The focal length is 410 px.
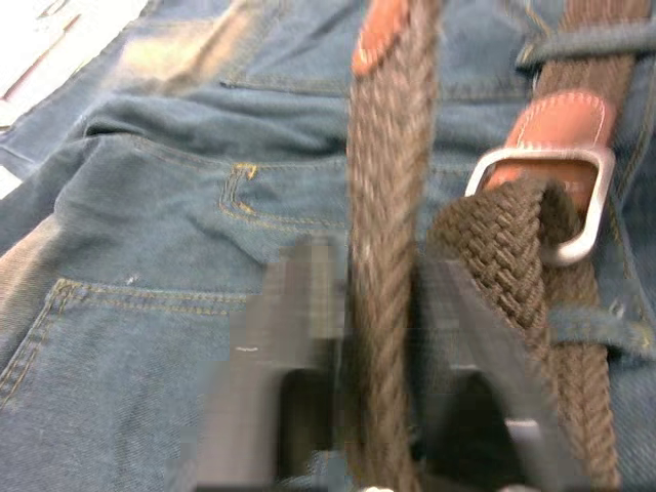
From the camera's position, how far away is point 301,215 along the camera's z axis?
19.9 centimetres

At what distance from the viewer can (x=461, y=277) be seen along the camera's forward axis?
6.9 centimetres

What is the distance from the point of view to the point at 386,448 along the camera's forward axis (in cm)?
6.1

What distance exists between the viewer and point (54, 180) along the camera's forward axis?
260mm

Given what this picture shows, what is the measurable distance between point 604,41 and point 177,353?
23.0cm

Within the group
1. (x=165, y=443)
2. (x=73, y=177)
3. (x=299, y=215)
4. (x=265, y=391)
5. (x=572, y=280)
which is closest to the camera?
(x=265, y=391)

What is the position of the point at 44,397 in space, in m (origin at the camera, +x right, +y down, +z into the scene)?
(-0.123, 0.067, 0.176)

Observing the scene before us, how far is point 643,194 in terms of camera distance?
0.139 metres

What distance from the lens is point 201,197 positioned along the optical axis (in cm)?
23.0

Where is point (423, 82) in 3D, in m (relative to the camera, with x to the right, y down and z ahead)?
(0.016, -0.026, 0.065)

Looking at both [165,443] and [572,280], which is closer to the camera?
[572,280]

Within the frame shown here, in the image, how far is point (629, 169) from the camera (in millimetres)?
144

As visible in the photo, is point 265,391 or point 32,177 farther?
point 32,177

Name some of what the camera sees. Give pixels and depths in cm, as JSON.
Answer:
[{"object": "buckle", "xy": [598, 195], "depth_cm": 12.4}]

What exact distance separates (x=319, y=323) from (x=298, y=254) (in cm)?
2.0

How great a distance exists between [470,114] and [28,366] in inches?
9.35

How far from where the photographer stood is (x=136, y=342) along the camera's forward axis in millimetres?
185

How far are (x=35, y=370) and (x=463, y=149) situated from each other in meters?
0.220
